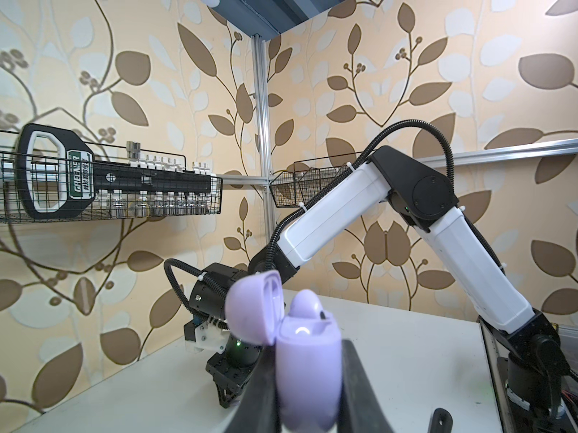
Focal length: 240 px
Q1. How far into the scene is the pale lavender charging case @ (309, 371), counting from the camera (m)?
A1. 0.07 m

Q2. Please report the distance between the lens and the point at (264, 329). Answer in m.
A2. 0.08 m

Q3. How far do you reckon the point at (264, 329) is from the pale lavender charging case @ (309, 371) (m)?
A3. 0.02 m

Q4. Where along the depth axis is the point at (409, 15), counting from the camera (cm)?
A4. 68 cm

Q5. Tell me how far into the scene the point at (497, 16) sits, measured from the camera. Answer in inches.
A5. 22 in

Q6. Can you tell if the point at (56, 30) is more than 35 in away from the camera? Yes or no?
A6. no

